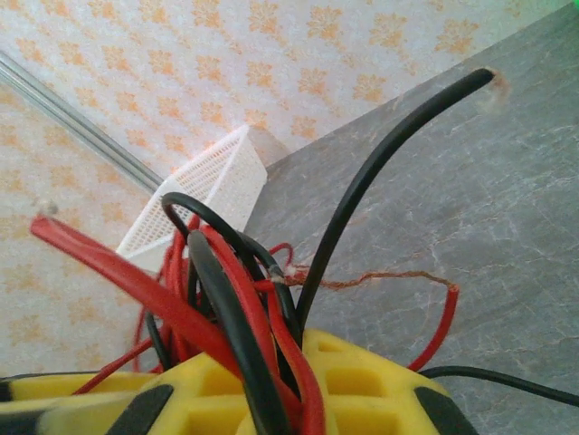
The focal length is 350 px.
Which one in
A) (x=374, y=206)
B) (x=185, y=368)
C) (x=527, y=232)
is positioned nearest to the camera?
(x=185, y=368)

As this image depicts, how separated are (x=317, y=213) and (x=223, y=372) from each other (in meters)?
0.45

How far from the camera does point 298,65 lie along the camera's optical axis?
1.904 feet

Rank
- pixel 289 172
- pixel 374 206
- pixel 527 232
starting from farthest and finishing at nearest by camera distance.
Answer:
pixel 289 172 → pixel 374 206 → pixel 527 232

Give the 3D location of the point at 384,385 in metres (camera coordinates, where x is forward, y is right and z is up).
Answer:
(0.065, 0.017, -0.032)

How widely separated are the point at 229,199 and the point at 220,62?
241 millimetres

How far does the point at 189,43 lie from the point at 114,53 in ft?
0.53

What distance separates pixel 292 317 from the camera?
0.273ft

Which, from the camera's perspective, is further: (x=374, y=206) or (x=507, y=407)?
(x=374, y=206)

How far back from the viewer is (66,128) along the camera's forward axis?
0.78 metres

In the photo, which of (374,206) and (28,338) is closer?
(374,206)

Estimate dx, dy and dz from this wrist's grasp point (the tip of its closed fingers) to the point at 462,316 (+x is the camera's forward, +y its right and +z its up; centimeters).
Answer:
(18.4, 13.3, -4.5)

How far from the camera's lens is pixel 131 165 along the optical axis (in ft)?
2.78

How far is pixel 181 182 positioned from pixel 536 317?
77.0 centimetres

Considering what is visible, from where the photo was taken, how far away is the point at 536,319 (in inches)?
9.52

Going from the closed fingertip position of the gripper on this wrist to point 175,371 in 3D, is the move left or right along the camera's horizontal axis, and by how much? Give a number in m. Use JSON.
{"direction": "left", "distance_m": 0.023}

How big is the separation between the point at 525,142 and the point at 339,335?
0.859 feet

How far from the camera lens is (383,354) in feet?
1.00

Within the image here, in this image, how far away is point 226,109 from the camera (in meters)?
0.68

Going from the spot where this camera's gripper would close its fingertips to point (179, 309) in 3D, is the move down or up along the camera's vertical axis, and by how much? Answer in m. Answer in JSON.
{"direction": "up", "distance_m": 0.019}

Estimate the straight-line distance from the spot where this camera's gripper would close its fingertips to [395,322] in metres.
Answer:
0.25

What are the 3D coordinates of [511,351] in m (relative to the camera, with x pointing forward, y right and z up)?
(0.240, 0.150, -0.094)

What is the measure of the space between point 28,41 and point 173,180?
1.249 feet

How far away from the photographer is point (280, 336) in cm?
8.0

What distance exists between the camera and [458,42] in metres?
0.49

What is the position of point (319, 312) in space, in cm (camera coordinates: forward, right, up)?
(38.6, 2.9, -10.6)

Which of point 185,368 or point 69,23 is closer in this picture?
point 185,368
